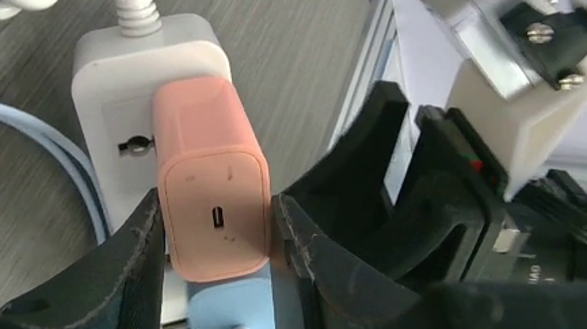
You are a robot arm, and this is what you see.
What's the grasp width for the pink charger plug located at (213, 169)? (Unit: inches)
About 1.0 inches.
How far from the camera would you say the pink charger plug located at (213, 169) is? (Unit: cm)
About 12.6 centimetres.
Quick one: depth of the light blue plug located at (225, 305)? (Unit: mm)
About 154 millimetres.
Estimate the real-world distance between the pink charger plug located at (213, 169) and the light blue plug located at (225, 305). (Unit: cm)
About 5.0 centimetres.
